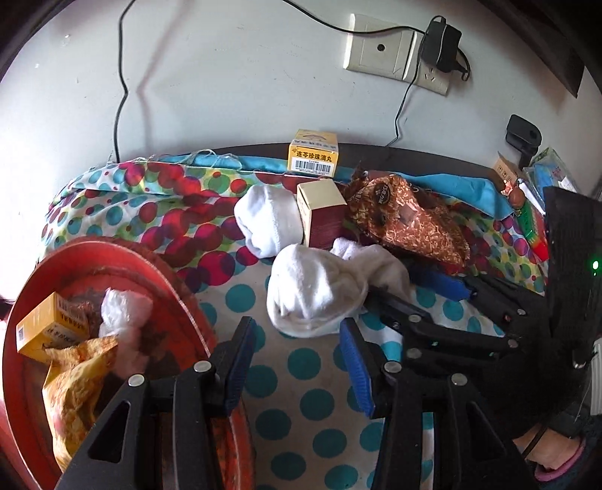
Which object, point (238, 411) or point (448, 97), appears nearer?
point (238, 411)

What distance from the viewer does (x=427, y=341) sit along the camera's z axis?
99 mm

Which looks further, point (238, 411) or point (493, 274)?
point (493, 274)

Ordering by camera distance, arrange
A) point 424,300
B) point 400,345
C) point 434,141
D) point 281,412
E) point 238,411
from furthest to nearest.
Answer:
point 434,141, point 424,300, point 400,345, point 281,412, point 238,411

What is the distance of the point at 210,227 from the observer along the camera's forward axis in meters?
0.211

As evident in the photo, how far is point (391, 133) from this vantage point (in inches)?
12.02

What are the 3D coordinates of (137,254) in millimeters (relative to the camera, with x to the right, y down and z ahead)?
(-125, -4, 150)

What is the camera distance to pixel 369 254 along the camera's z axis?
0.162 metres

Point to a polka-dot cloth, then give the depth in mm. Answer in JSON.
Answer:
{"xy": [301, 377], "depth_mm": 151}

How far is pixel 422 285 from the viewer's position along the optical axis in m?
0.170

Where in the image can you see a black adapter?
(440, 43)

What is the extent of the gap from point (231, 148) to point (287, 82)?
0.399 ft

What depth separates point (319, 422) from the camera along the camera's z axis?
13.4cm

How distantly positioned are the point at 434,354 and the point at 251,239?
6.05 inches

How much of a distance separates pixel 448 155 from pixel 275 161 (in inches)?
13.45

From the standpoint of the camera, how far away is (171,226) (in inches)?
8.18

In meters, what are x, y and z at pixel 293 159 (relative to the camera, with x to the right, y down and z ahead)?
(-0.004, -0.103, 0.223)

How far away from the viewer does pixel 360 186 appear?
186 millimetres

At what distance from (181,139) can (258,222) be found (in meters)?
0.216
